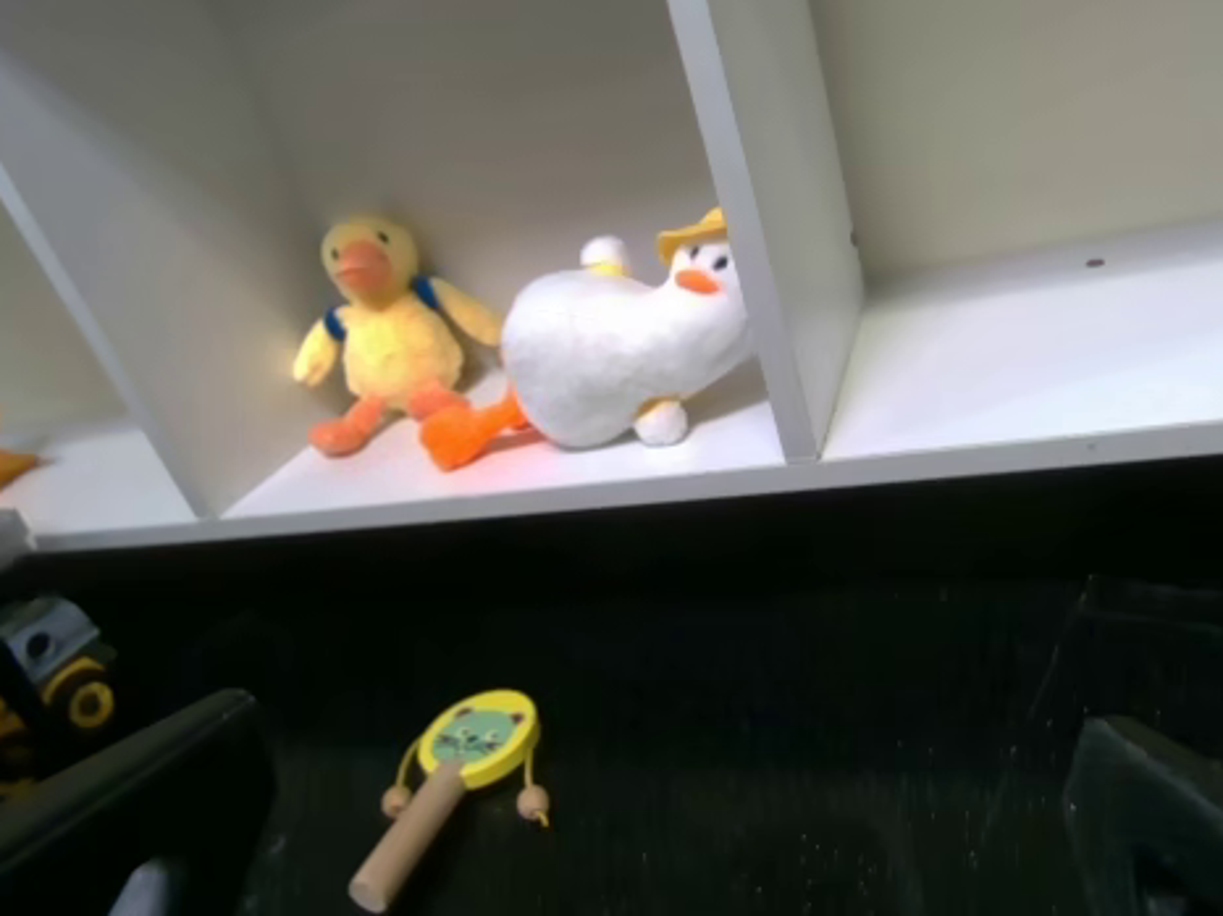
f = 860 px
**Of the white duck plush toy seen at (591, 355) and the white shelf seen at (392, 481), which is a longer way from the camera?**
The white shelf

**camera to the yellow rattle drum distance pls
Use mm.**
343 mm

